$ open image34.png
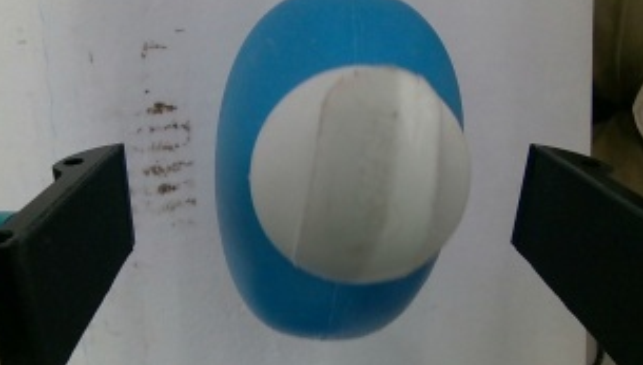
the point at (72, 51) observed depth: 235 millimetres
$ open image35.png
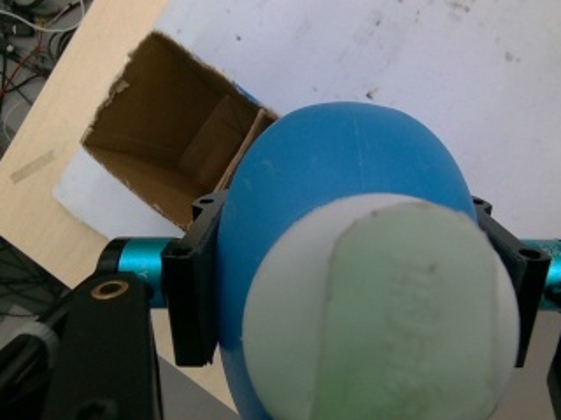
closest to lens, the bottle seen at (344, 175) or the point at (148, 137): the bottle seen at (344, 175)
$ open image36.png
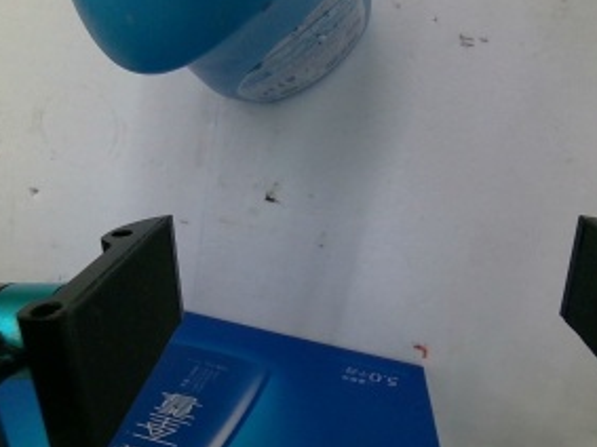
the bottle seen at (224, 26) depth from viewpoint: 120 millimetres
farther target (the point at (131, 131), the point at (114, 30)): the point at (131, 131)
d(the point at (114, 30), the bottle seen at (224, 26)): 27 millimetres
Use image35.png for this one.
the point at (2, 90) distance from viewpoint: 1212 millimetres
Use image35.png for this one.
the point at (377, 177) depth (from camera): 78 millimetres
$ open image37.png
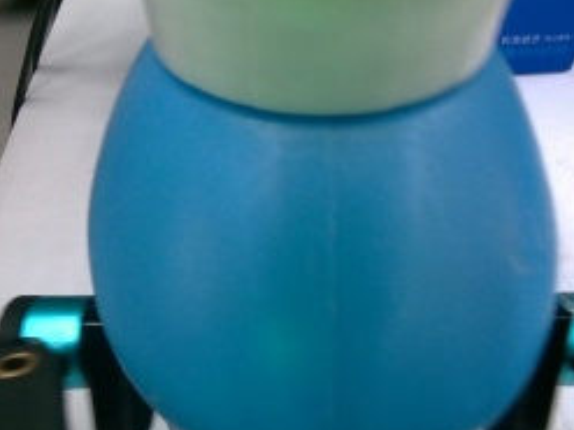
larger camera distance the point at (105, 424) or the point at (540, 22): the point at (540, 22)
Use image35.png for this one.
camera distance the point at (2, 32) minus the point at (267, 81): 789 millimetres
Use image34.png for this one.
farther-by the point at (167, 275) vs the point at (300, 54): 174 millimetres
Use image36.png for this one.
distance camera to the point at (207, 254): 293 millimetres
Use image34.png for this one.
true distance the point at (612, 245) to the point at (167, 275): 229 millimetres
